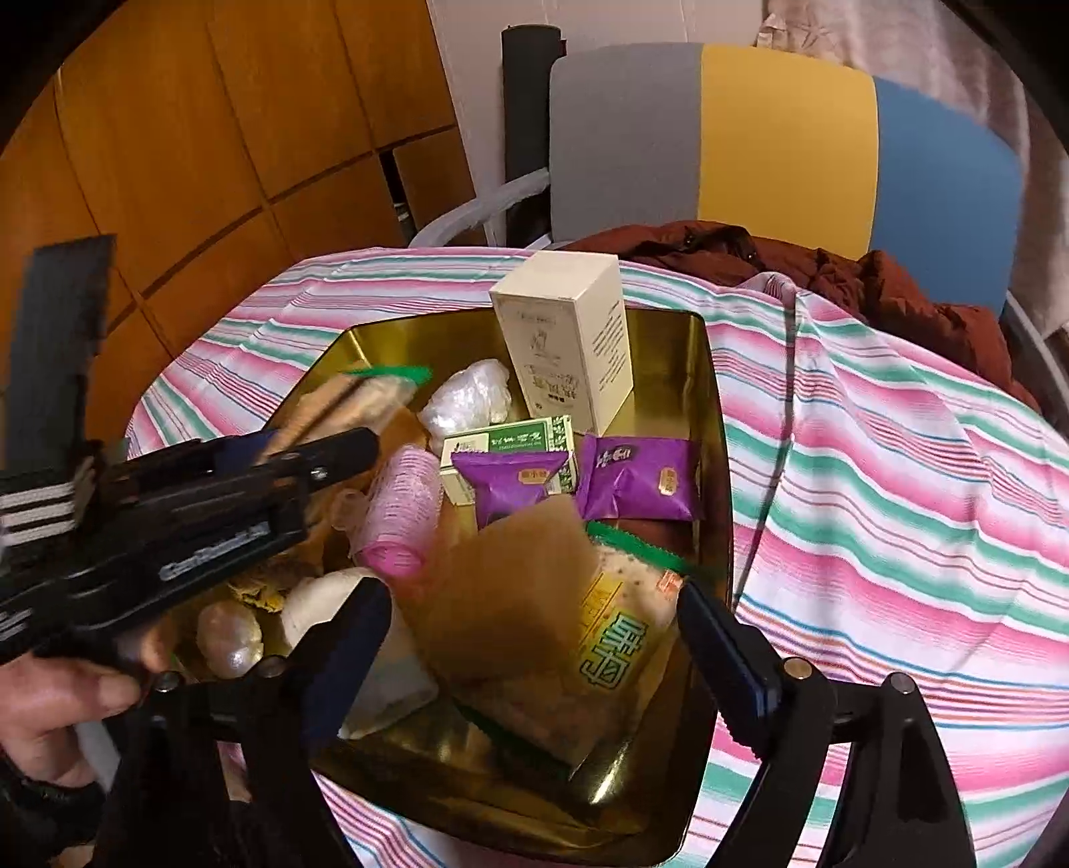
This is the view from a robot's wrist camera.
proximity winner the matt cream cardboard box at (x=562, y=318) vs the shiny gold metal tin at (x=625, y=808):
The shiny gold metal tin
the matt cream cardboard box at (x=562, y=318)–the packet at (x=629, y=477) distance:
8 centimetres
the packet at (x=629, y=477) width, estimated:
6 centimetres
